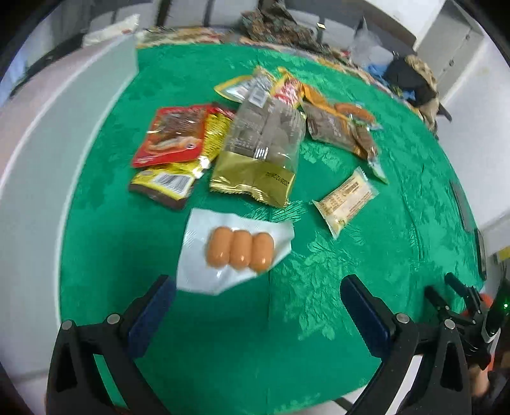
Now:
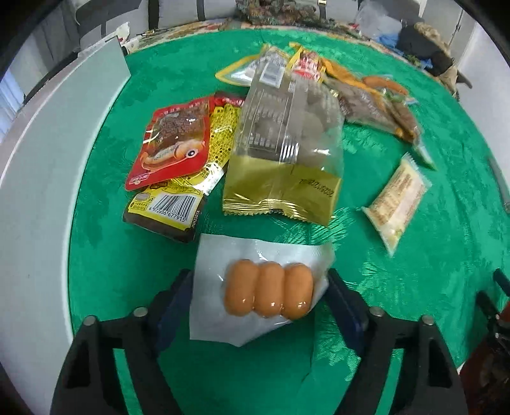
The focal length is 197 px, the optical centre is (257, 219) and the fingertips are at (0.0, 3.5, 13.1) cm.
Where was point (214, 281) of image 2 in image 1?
[199, 241]
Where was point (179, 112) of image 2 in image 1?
[181, 114]
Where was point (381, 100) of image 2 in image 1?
[347, 124]
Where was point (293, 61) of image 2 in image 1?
[278, 86]
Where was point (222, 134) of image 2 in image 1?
[214, 137]
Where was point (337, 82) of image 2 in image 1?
[310, 106]
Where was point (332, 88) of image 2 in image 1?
[303, 111]
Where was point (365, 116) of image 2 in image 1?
[328, 136]
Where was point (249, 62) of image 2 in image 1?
[242, 81]
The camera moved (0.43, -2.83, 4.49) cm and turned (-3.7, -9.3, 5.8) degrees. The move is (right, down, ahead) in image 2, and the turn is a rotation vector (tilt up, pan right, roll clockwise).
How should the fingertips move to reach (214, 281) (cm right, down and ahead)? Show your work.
Match in image 1: (199, 241)
Lens distortion: small
Corrected for the turn = (199, 241) rotated by (3.7, 9.3, -5.8) degrees = (234, 232)
Disparity in y = 232 - 281 = -49 px
Pixels from centre = 232 - 219 = 13 px
Depth = (focal length × move down - pixels from centre × move ahead) / disparity = (197 × (-2.83) - 13 × 4.49) / (-49) = (-557.51 - 58.37) / (-49) = -615.88 / (-49) = 12.6 cm
Right of the camera ≈ -2.9 cm
Down from the camera ≈ 4.1 cm
From the fingertips = (right, down, depth) - fingertips = (-2.9, 4.1, 12.6) - (0.0, 3.5, 13.1) = (-2.9, 0.6, -0.5) cm
Would the fingertips close on that exact spot? maybe
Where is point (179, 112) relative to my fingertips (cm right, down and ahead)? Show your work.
Match in image 1: (181, 114)
Lens distortion: too large to triangulate
Depth by eye ≈ 16.8 cm
Right of the camera ≈ -7.9 cm
Down from the camera ≈ -10.9 cm
From the fingertips = (right, down, depth) - fingertips = (-7.9, -10.9, 16.8) - (0.0, 3.5, 13.1) = (-7.9, -14.4, 3.7) cm
Would the fingertips close on that exact spot? no
